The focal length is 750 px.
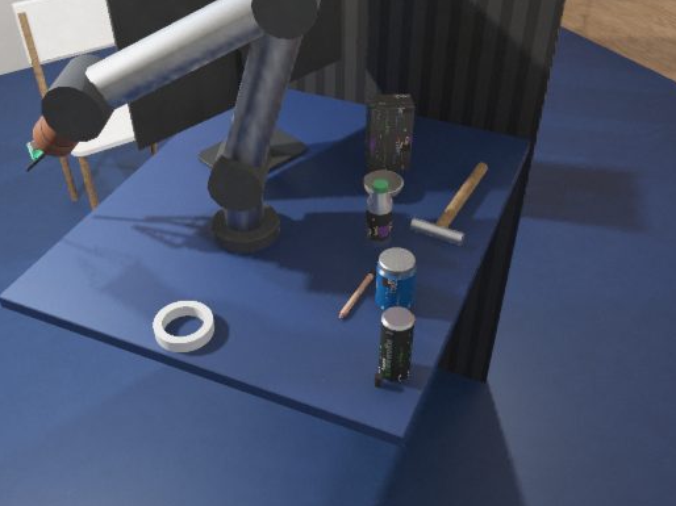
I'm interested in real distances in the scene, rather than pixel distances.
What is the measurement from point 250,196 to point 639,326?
5.746 ft

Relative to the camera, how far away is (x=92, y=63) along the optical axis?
1275mm

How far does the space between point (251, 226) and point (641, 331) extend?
1681 millimetres

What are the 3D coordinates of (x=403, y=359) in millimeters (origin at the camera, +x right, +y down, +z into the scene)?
(106, 174, 1216)

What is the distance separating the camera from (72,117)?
49.07 inches

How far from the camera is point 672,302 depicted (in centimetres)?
271.1

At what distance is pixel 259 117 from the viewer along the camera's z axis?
1.331m

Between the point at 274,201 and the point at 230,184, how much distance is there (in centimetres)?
23.9

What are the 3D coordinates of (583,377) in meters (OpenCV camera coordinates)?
(0.804, 0.410, 2.445)

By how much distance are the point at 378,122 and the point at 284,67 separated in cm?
40.4

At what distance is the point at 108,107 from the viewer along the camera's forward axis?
1.259 meters

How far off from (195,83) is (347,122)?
466 mm

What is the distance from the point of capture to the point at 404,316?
1.187 m

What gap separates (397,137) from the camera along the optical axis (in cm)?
166.6

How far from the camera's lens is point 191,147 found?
1805 mm

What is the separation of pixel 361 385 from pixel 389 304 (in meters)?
0.180

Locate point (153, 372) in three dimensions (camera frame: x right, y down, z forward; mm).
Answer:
(-611, 396, 2459)

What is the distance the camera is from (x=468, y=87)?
1812 mm
